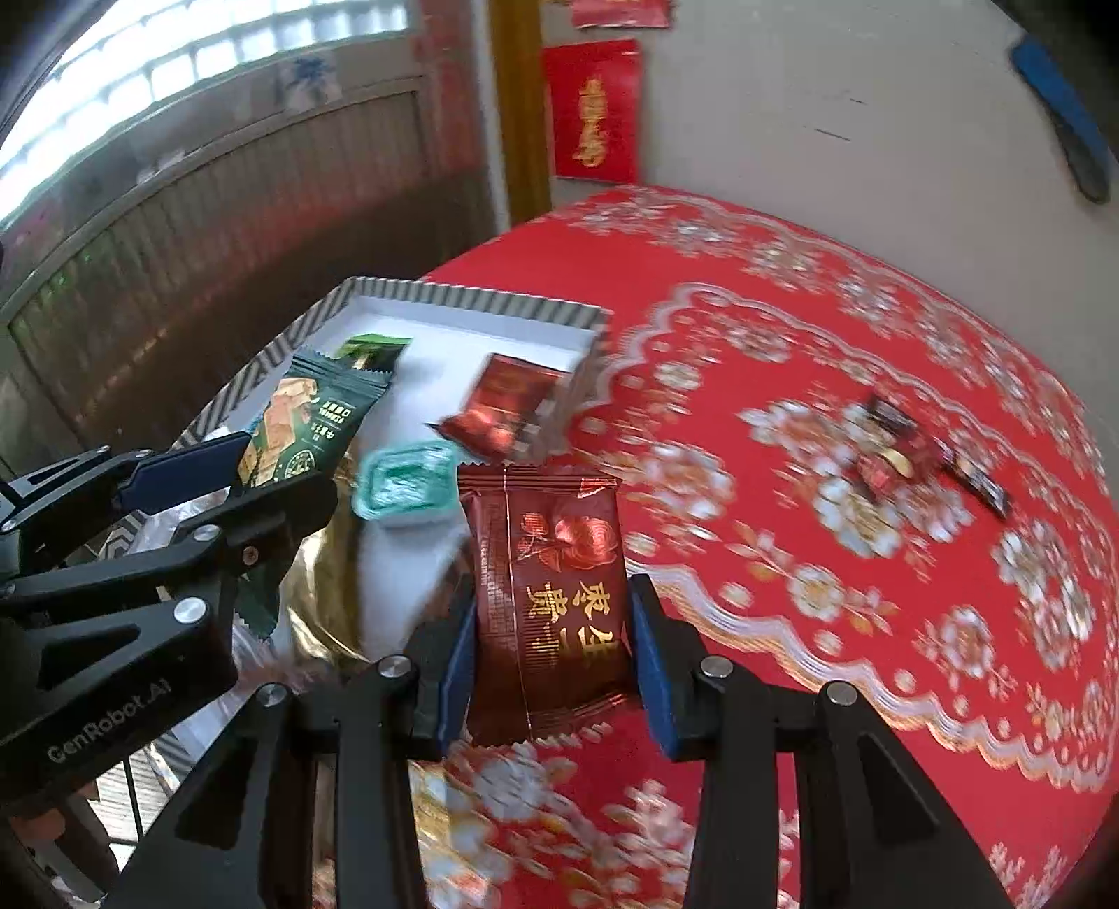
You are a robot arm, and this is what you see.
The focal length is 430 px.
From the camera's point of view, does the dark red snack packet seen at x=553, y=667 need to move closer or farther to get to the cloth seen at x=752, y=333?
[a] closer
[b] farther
[b] farther
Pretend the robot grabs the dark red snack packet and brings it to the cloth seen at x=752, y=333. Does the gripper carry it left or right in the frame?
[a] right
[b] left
[a] right
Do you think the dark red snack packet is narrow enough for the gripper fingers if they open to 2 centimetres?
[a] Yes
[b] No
[b] No
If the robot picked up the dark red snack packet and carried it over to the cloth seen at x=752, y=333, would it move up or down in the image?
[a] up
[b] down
[a] up
